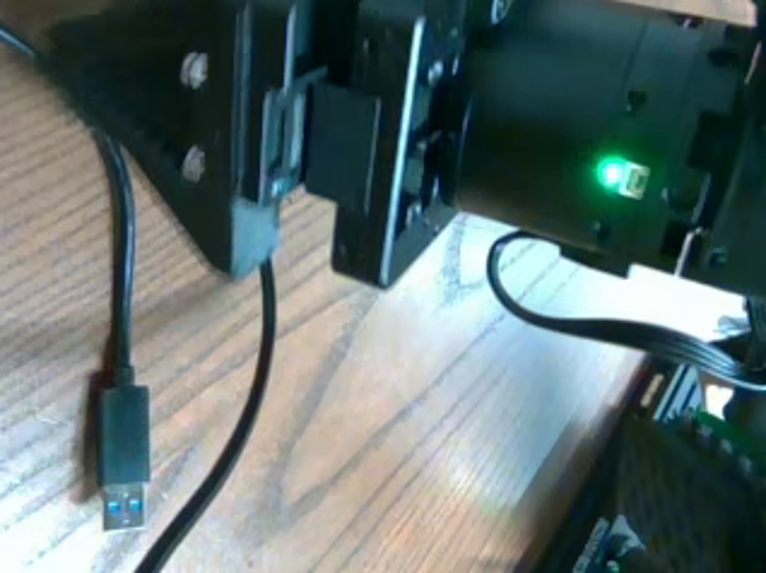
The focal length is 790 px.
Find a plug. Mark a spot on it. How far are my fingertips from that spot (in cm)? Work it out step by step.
Where the fingertips would meet: at (287, 456), depth ≈ 9.5 cm
Plug: at (126, 398), depth ≈ 22.6 cm
Forward = object depth − fingertip depth = 22.6 − 9.5 = 13.1 cm
Right of the fingertips ≈ -4.8 cm
Down from the fingertips ≈ 3.0 cm
Distance = √(forward² + right² + down²) = √(13.1² + (-4.8)² + 3.0²) = 14.3 cm
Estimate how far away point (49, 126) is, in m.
0.220
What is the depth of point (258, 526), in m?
0.274
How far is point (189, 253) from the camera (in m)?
0.256
